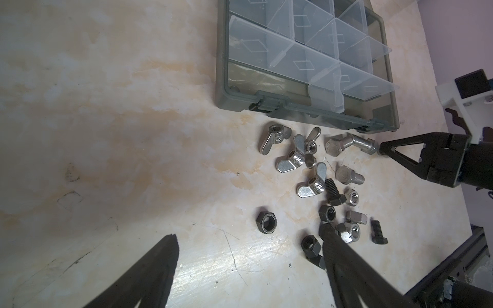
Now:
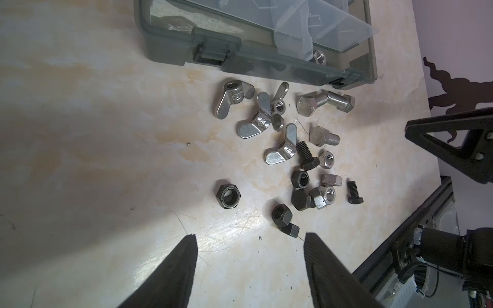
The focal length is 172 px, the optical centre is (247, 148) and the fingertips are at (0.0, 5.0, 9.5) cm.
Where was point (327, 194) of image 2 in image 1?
[352, 231]
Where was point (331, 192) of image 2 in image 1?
[356, 229]
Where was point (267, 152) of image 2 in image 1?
[299, 186]
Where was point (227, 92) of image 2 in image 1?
[272, 134]
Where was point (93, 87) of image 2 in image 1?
[178, 126]
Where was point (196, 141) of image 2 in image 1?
[243, 172]
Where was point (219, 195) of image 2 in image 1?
[259, 220]
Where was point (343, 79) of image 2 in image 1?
[368, 127]
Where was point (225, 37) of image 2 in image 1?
[278, 96]
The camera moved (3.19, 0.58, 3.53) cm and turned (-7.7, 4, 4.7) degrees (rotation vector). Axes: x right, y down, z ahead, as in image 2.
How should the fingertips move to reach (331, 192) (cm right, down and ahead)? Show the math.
In image 1: (356, 229)
Lens distortion: small
Without the rotation = (356, 229) rotated by (7.7, -4, -4.7) degrees = (340, 192)
Disparity in x = 340 - 331 = 9 px, too small to triangulate
Estimated depth ≈ 24.2 cm
Right of the camera ≈ 11.8 cm
Down from the camera ≈ 5.8 cm
Offset = (right, down, depth) - fingertips = (11.8, 5.8, 24.2) - (0.0, 5.0, 9.5) = (11.8, 0.8, 14.7) cm
Between the fingers? no
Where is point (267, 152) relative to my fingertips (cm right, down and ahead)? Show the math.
In image 1: (299, 186)
Lens distortion: small
Without the rotation = (299, 186) rotated by (7.7, -4, -4.7) degrees = (287, 158)
Disparity in x = 287 - 267 = 20 px
Pixels from centre = 287 - 247 = 40 px
Depth = (focal length · move right - pixels from centre · move ahead) / disparity = (172 · 3.19 - 40 · 3.53) / 20 = (548.68 - 141.2) / 20 = 407.48 / 20 = 20.4 cm
Right of the camera = (x - centre x) · depth / focal length = (267 - 247) · 20.4 / 172 = 2.4 cm
Down from the camera = (y - centre y) · depth / focal length = (152 - 148) · 20.4 / 172 = 0.5 cm
Offset = (right, down, depth) - fingertips = (2.4, 0.5, 20.4) - (0.0, 5.0, 9.5) = (2.4, -4.5, 10.9) cm
Between the fingers? no
